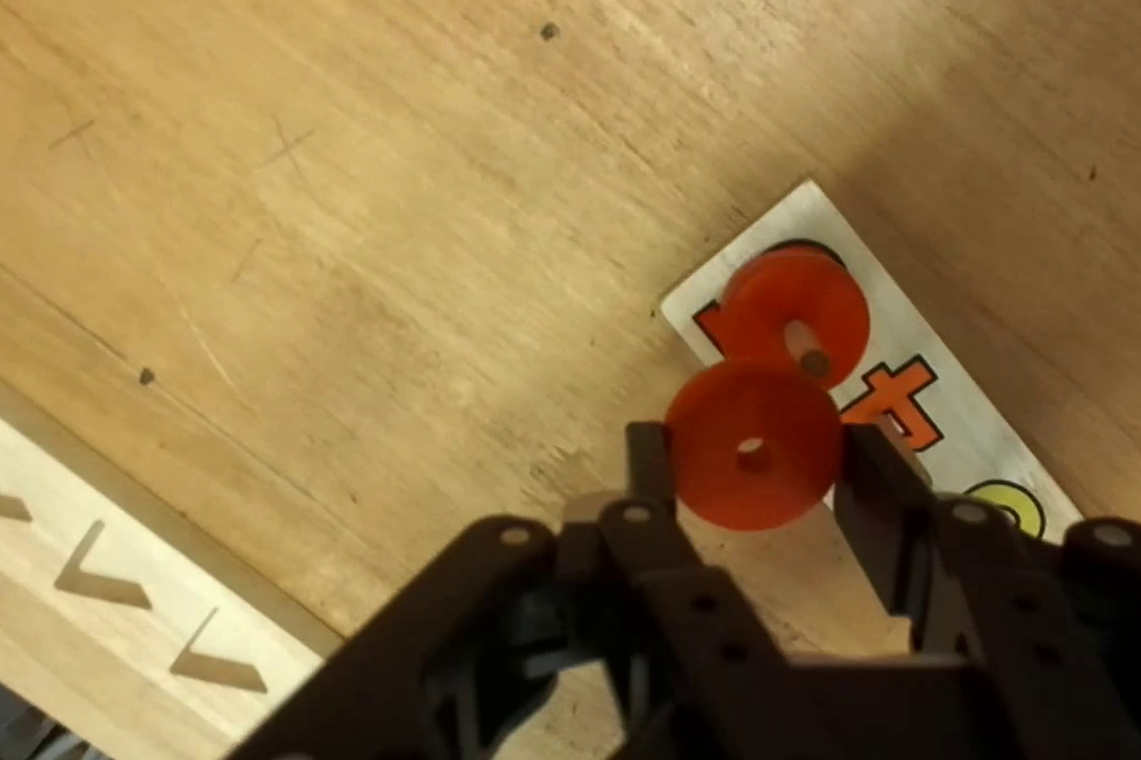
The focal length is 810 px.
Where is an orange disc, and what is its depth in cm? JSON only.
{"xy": [754, 425], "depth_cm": 16.5}
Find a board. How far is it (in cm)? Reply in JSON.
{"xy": [908, 383], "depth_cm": 23.4}
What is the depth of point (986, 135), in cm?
21.5
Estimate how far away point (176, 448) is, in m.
0.271
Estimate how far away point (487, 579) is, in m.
0.108
